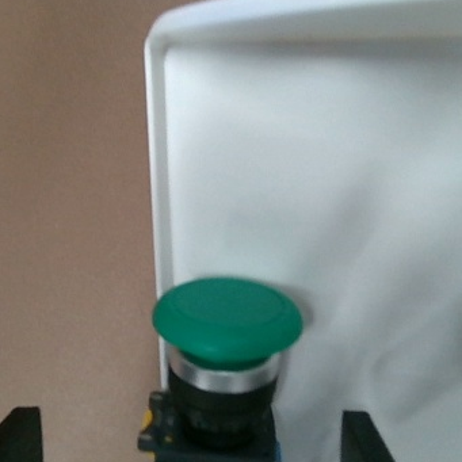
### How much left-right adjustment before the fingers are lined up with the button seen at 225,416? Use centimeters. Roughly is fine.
Right 1cm.

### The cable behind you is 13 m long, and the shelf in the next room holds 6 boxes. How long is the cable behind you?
13 m

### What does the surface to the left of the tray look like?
Flat and brown

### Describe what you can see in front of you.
A push button with a rounded green cap, a silver collar and a black base stands at the edge of a white tray. The tray rests on a brown surface, and dark gripper tips show at the bottom corners of the view.

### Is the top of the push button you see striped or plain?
Plain

